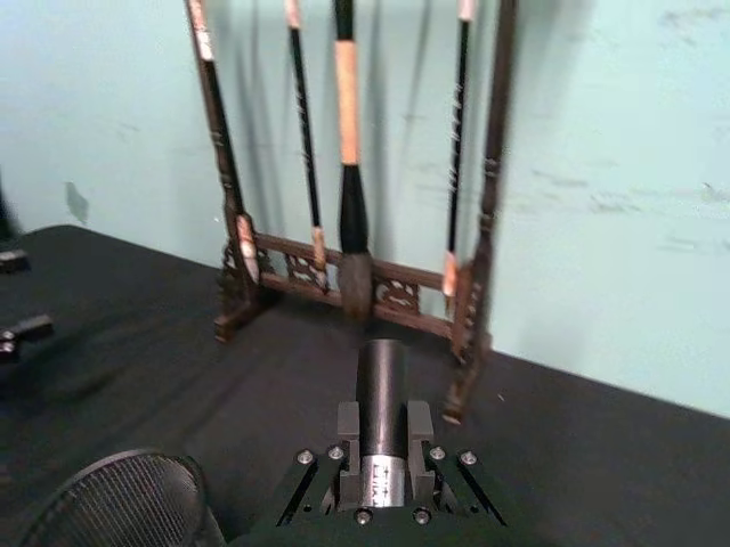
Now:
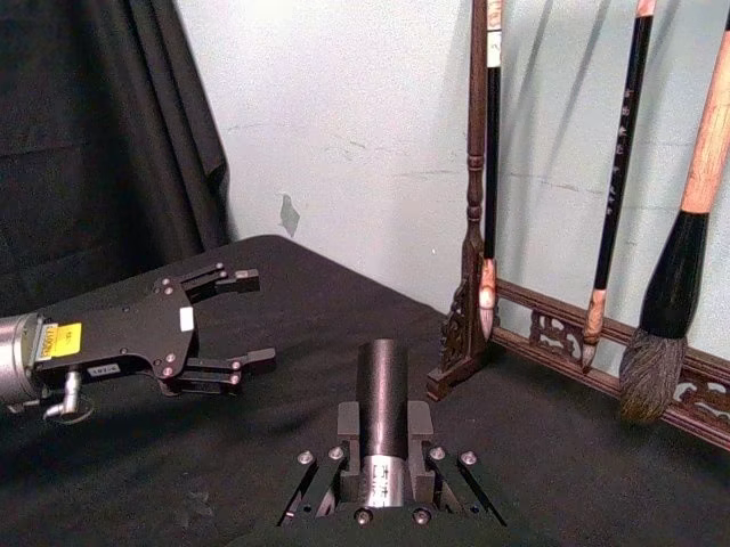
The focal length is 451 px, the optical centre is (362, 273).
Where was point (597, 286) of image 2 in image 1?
[313, 226]
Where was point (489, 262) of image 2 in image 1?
[242, 219]
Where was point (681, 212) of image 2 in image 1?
[342, 164]
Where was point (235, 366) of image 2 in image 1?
[8, 335]
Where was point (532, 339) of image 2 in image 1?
[290, 277]
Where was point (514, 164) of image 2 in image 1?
[260, 137]
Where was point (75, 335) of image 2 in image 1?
out of view
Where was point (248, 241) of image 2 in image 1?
[34, 233]
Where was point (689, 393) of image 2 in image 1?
[385, 292]
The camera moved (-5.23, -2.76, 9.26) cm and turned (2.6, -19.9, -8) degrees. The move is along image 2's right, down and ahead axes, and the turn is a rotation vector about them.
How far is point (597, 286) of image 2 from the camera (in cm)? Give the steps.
Match in image 1: (313, 226)
Lens distortion: small
Without the rotation = (313, 226) rotated by (-2.6, 19.9, 8) degrees = (477, 251)
Disparity in x = 477 - 597 = -120 px
Pixels from centre = 477 - 362 = 115 px
Depth = (focal length · move right - pixels from centre · move ahead) / disparity = (451 · (-5.23) - 115 · 9.26) / (-120) = (-2358.73 - 1064.9) / (-120) = -3423.63 / (-120) = 28.5 cm
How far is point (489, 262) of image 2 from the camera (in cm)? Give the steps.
Match in image 1: (242, 219)
Lens distortion: small
Without the rotation = (242, 219) rotated by (-2.6, 19.9, 8) degrees = (408, 236)
Disparity in x = 408 - 489 = -81 px
Pixels from centre = 408 - 362 = 46 px
Depth = (focal length · move right - pixels from centre · move ahead) / disparity = (451 · (-5.23) - 46 · 9.26) / (-81) = (-2358.73 - 425.96) / (-81) = -2784.69 / (-81) = 34.4 cm
